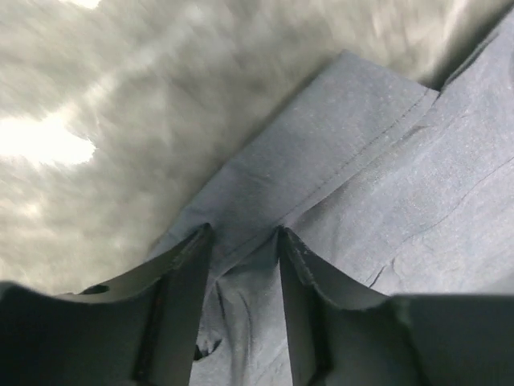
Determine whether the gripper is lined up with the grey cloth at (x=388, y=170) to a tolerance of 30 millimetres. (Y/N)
N
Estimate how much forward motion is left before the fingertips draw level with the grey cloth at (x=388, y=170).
~0.03 metres
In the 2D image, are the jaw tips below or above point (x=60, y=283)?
above
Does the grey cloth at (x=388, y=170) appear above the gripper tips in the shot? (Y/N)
Y
